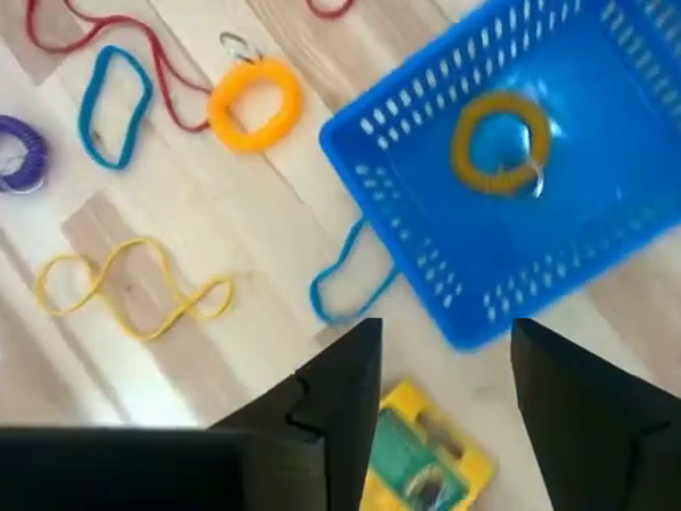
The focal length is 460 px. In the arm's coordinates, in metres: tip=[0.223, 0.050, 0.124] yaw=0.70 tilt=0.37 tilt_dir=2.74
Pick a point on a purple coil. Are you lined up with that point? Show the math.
Purple coil: at (23, 182)
Going straight down, the gripper lands at: (468, 285)
Error right in the image ≈ -0.273 m
Error up in the image ≈ 0.059 m
Image right, in the arm's axes = (cos(yaw), sin(yaw)) = (cos(0.70), sin(0.70)) = (0.765, 0.644)
Image up, in the arm's axes = (-sin(yaw), cos(yaw)) = (-0.644, 0.765)
Move = error right × image right + error up × image up = -0.273 × (0.765, 0.644) + 0.059 × (-0.644, 0.765) = (-0.247, -0.131) m
Goal = tip + move = (0.223, 0.050) + (-0.247, -0.131) = (-0.024, -0.081) m
Distance to move = √((-0.247)² + (-0.131)²) = 0.280 m
Lined up (within 0.02 m)? 0.280 ≥ 0.02, so no
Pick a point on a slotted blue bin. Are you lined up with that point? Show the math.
Slotted blue bin: at (676, 121)
Going straight down, the gripper lands at: (468, 285)
Error right in the image ≈ 0.097 m
Error up in the image ≈ 0.081 m
Image right, in the arm's axes = (cos(yaw), sin(yaw)) = (cos(0.70), sin(0.70)) = (0.765, 0.644)
Image up, in the arm's axes = (-sin(yaw), cos(yaw)) = (-0.644, 0.765)
Move = error right × image right + error up × image up = 0.097 × (0.765, 0.644) + 0.081 × (-0.644, 0.765) = (0.022, 0.124) m
Goal = tip + move = (0.223, 0.050) + (0.022, 0.124) = (0.245, 0.174) m
Distance to move = √(0.022² + 0.124²) = 0.126 m
Lined up (within 0.02 m)? 0.126 ≥ 0.02, so no
